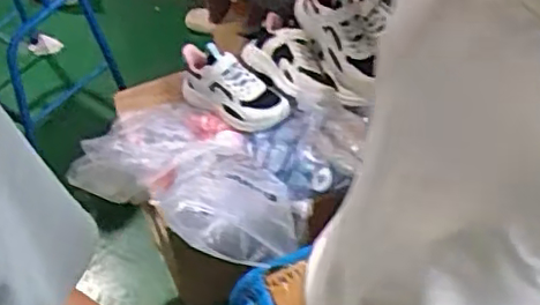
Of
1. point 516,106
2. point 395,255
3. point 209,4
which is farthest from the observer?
point 209,4

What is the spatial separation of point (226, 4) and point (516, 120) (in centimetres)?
175.2

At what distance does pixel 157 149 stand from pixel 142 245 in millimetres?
307

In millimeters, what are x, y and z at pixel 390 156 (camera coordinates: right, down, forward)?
(106, 4, 618)

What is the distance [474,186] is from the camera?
0.54 metres

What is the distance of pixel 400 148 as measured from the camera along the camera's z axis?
1.979 feet

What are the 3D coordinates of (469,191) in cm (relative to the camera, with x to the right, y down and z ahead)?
(15.3, 3.0, 54.2)

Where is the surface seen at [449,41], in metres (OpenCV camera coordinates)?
(0.137, -0.085, 0.538)

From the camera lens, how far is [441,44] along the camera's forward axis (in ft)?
1.81

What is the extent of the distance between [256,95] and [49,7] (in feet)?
2.15

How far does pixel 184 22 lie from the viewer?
7.204ft

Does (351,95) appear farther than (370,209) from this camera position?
Yes

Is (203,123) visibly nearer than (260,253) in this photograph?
No

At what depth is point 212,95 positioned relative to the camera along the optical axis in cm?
142.4

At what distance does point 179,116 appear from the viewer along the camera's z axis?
57.43 inches

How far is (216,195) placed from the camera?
1.14 meters

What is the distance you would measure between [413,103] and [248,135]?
0.81m

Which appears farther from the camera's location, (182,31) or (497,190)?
(182,31)

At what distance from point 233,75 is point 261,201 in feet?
1.03

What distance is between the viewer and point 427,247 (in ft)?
1.97

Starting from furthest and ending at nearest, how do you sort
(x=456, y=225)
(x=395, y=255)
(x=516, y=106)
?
(x=395, y=255) → (x=456, y=225) → (x=516, y=106)

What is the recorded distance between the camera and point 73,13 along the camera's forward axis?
2.20m

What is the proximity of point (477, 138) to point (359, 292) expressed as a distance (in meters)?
0.26
